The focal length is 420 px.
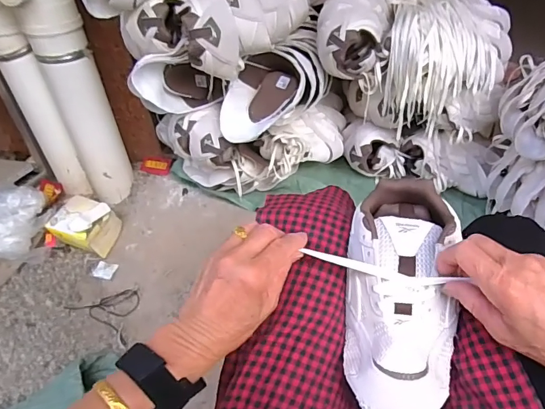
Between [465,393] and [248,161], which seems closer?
[465,393]

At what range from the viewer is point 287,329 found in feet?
1.247

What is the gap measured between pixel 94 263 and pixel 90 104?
381 mm

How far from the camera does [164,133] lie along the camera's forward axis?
1.065m

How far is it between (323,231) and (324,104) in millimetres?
687

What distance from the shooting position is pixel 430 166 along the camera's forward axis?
92.8 centimetres

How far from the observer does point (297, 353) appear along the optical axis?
14.78 inches

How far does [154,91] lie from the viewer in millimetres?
848

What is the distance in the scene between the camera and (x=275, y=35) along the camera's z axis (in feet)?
2.727

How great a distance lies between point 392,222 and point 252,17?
54.3 cm

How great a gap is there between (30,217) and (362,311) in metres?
0.973

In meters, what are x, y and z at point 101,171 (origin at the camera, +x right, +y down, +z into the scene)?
(-0.439, -0.085, 1.135)

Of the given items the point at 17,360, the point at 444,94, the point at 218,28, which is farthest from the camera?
the point at 17,360

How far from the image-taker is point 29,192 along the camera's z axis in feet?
3.640

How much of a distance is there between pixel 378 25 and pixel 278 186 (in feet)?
1.423

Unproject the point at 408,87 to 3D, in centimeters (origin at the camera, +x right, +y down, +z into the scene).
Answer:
(27.6, -23.5, 82.2)

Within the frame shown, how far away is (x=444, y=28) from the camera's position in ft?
2.577

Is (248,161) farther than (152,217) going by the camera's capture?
No

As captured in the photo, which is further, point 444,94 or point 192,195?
point 192,195

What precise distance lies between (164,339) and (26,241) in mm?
895

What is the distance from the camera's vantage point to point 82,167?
117.6cm

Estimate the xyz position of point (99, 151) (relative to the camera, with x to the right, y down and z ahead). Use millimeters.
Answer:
(-431, -132, 1107)

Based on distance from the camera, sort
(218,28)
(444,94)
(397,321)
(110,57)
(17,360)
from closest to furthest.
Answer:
(397,321) < (218,28) < (444,94) < (17,360) < (110,57)
